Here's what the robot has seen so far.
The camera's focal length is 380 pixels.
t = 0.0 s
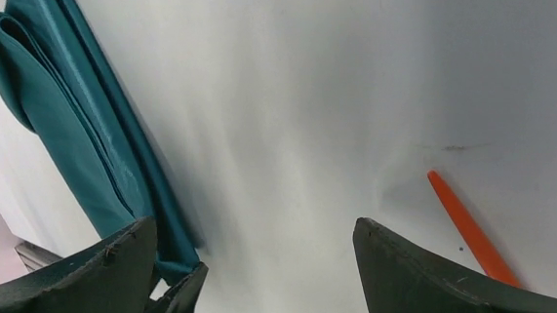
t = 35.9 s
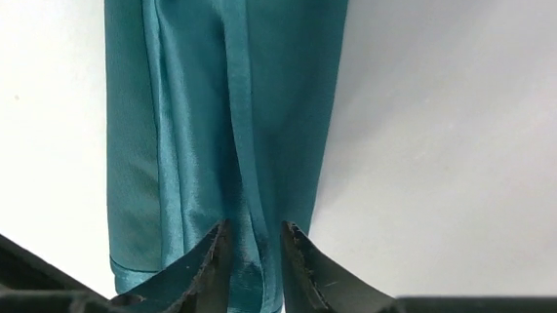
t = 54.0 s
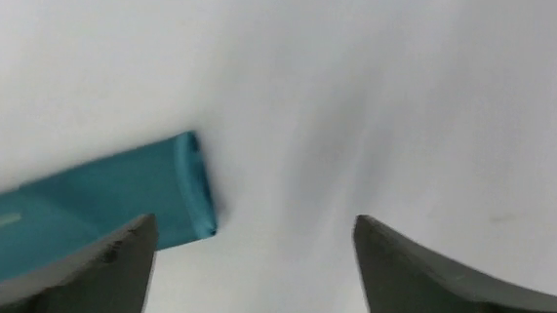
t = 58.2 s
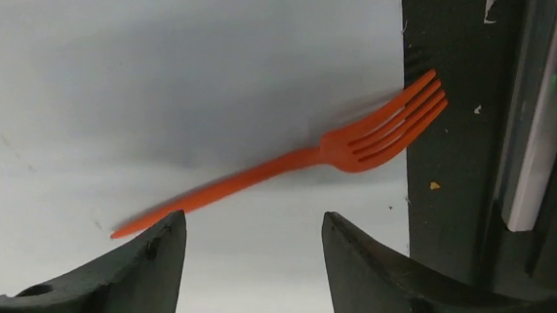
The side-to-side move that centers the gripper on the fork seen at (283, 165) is 1.2 centimetres right.
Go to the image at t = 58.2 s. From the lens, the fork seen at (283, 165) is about 15.9 centimetres away.
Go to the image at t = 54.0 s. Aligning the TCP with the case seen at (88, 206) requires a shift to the left.
